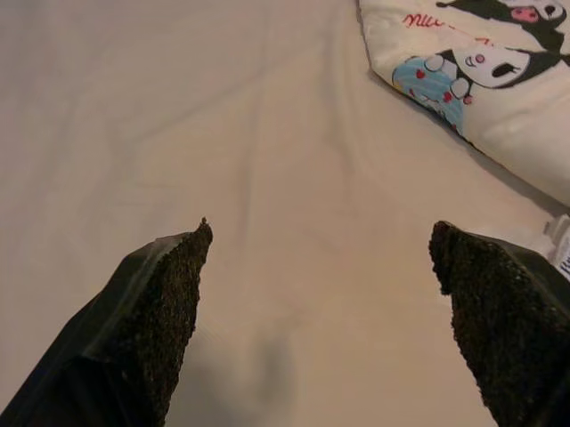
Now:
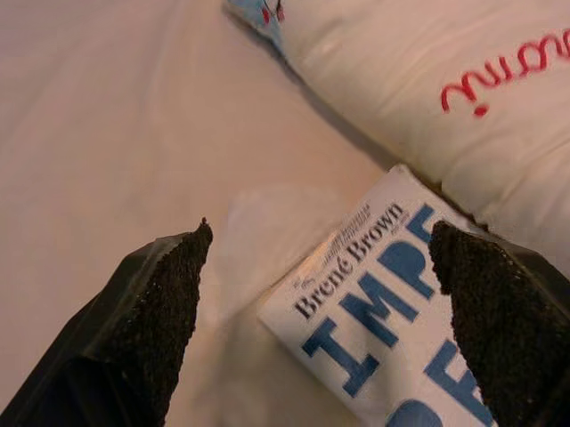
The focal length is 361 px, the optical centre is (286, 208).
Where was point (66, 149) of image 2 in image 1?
[298, 199]
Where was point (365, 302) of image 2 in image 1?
out of view
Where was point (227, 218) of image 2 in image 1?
hidden
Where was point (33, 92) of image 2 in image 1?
[238, 147]
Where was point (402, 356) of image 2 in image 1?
out of view
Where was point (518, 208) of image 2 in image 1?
out of view
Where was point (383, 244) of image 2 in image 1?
out of view
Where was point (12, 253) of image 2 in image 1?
[303, 285]
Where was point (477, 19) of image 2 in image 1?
out of view
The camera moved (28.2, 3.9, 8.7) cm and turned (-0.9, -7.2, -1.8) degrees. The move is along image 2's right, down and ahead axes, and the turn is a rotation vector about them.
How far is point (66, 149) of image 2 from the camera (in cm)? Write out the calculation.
Match in image 1: (298, 199)
Lens distortion: small
With the camera's turn undone = (298, 199) rotated by (0.9, 7.2, 1.8) degrees = (344, 194)
Disparity in x = 344 - 66 = 278 px
Pixels from centre = 344 - 286 = 58 px
Depth = (focal length × move right - pixels from centre × move ahead) / disparity = (361 × 28.2 - 58 × 8.7) / 278 = (10180.2 - 504.6) / 278 = 9675.6 / 278 = 34.8 cm
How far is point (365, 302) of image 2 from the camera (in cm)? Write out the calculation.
Match in image 1: out of view, so can't triangulate
Estimated depth ≈ 22.4 cm
